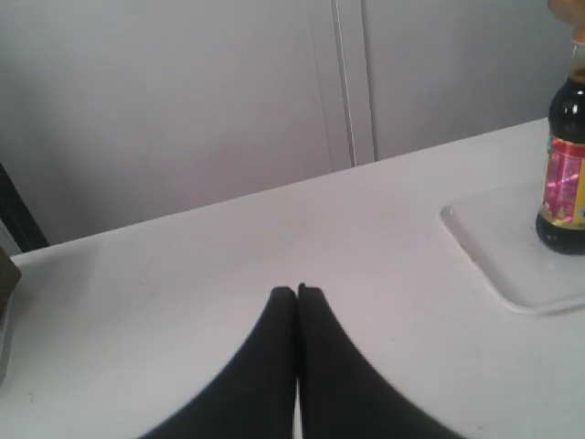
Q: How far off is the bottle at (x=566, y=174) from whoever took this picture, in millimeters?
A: Roughly 434 mm.
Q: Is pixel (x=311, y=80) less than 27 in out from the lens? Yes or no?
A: No.
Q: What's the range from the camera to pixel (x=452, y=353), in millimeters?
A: Roughly 405 mm.
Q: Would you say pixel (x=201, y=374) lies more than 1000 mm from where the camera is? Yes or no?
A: No.
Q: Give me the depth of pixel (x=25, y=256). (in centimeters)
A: Roughly 67.1 cm.
